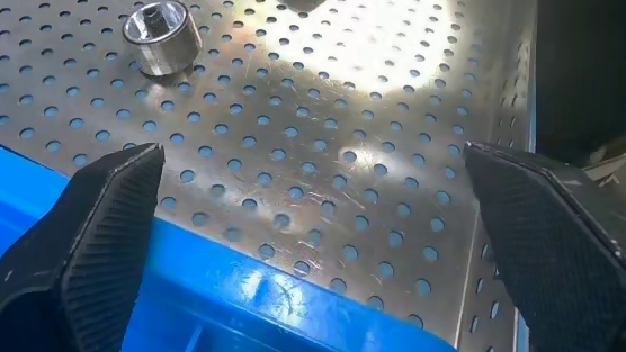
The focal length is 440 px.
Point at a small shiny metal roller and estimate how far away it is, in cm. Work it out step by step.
Pixel: (161, 30)
Opposite edges: (137, 51), (193, 22)
Span in pixels = √((193 - 137)² + (51 - 22)²) = 63 px
Real span ≈ 3.3 cm
Distance from the camera = focal length · real span / span in pixels = 440 · 3.3 / 63 = 23.0 cm
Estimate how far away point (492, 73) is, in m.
0.262
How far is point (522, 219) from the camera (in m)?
0.079
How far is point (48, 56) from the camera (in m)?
0.239
